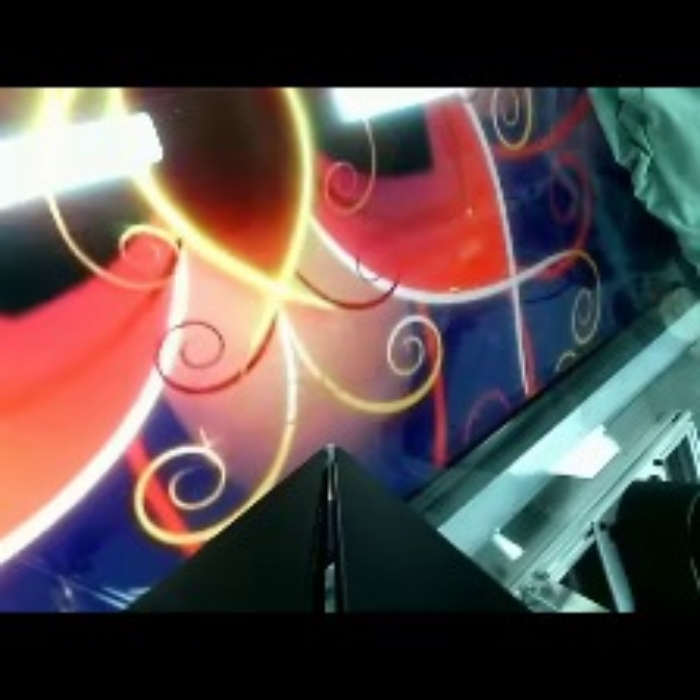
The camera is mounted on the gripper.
From the lens, point <132, 279> is about 44.3 centimeters away.
Ranking point <42, 345> and point <398, 545> by depth, the farther comes out as point <42, 345>.
Point <439, 564> and point <398, 545> are 0.8 centimeters apart.
Measured from the camera, the farther of point <439, 564> and point <495, 529> is point <495, 529>.
The depth of point <526, 570> is 66.9 centimeters.
